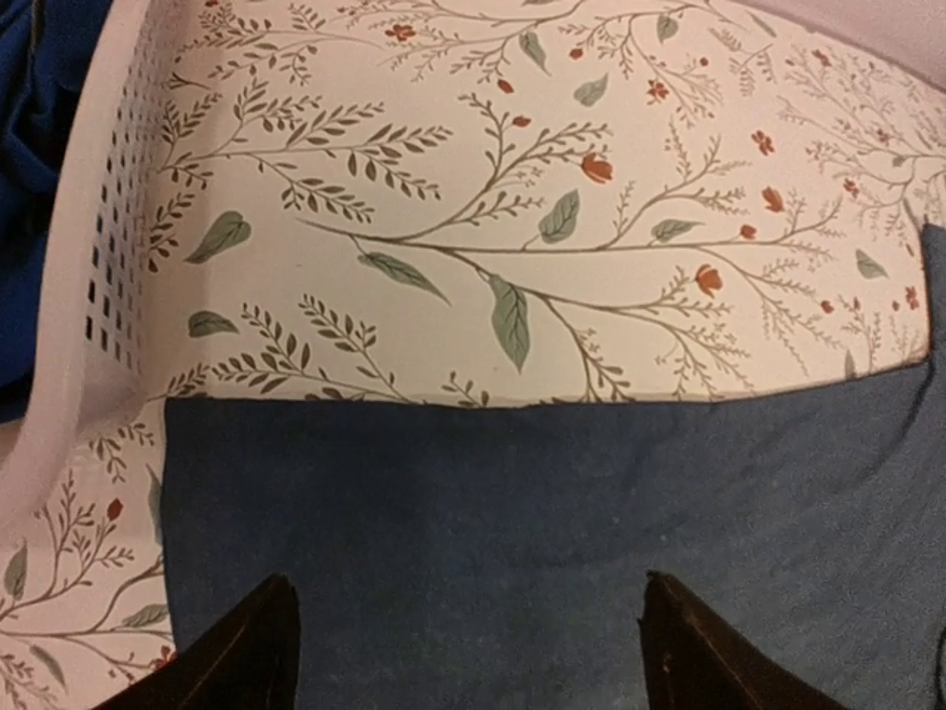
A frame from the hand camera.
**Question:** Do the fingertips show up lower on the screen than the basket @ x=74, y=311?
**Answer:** yes

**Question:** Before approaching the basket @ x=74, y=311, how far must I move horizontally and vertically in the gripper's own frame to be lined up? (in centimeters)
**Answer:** left 9.9, up 5.3

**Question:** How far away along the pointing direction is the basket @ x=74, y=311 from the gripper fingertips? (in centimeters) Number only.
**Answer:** 3.1

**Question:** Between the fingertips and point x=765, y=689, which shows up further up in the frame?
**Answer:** the fingertips

